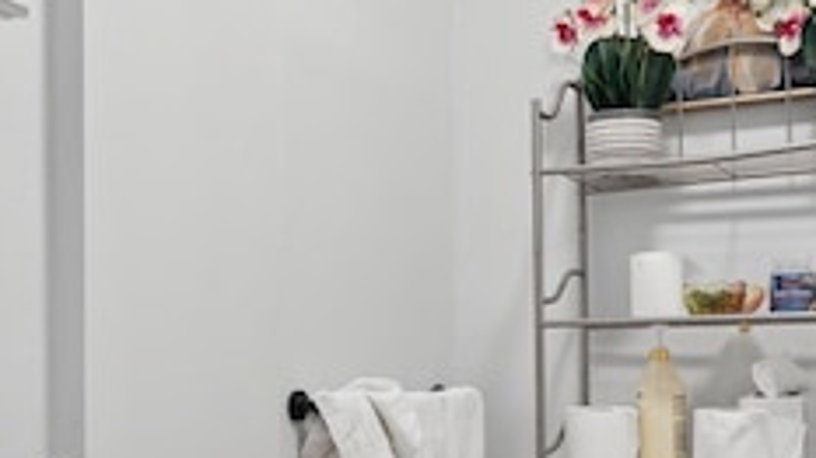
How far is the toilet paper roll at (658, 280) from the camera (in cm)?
171.7
